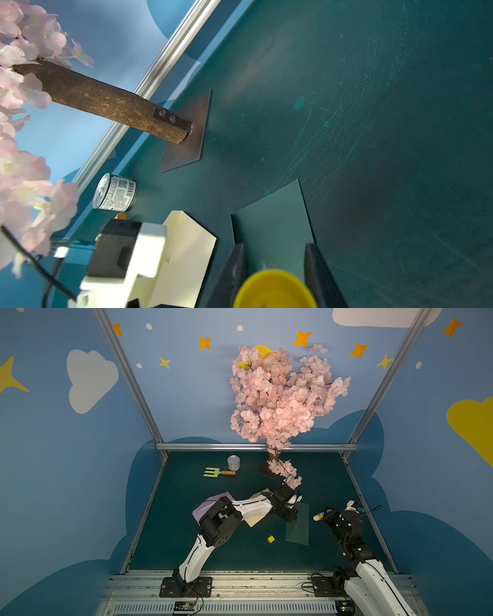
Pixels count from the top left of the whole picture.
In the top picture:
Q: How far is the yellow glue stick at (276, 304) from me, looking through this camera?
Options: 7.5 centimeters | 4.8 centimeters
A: 7.5 centimeters
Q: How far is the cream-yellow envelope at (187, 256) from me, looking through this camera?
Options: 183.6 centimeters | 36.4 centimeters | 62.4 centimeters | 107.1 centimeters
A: 36.4 centimeters
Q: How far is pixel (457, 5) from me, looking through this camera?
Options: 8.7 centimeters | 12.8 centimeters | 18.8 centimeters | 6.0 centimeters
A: 18.8 centimeters
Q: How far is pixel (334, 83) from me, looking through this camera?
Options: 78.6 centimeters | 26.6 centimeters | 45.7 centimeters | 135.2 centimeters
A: 26.6 centimeters
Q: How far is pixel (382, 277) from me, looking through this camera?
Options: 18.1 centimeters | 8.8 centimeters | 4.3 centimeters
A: 18.1 centimeters
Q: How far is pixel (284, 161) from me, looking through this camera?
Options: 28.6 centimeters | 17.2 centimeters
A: 28.6 centimeters
